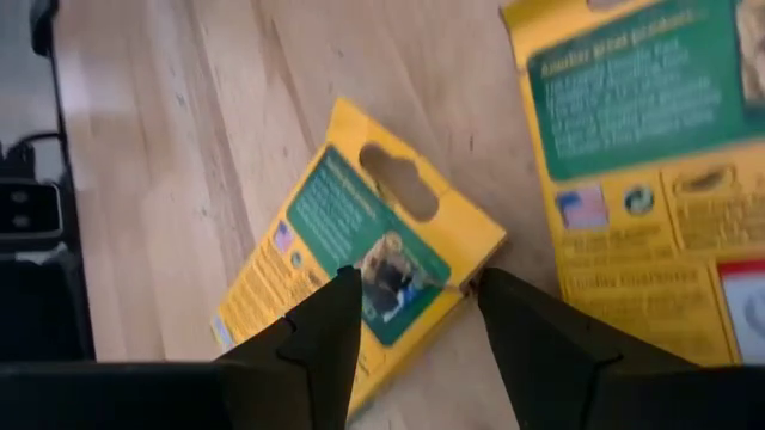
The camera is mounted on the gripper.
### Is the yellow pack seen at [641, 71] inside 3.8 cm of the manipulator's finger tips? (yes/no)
no

